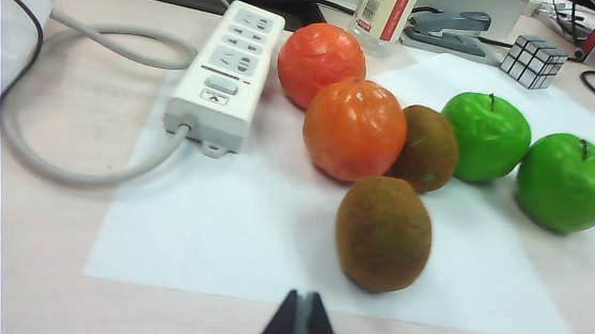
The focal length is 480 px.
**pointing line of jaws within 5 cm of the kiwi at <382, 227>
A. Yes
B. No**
B.

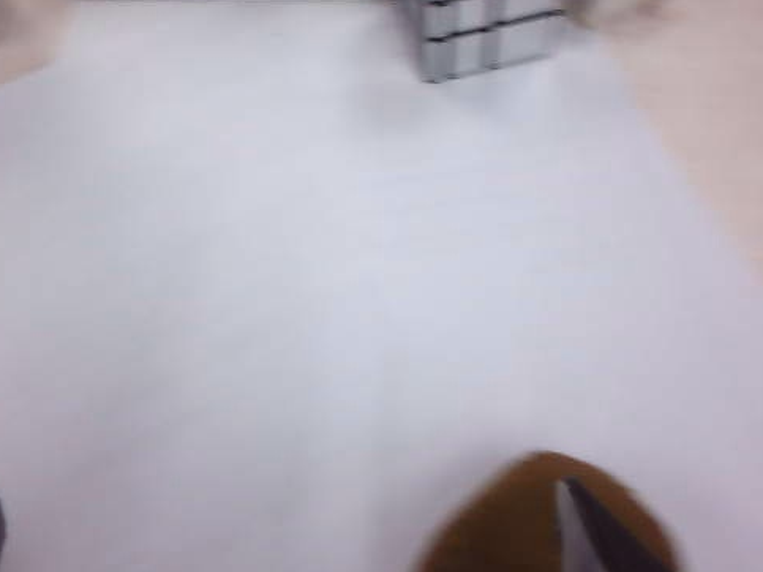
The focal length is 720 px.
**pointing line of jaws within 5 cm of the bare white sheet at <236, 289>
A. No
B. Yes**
A.

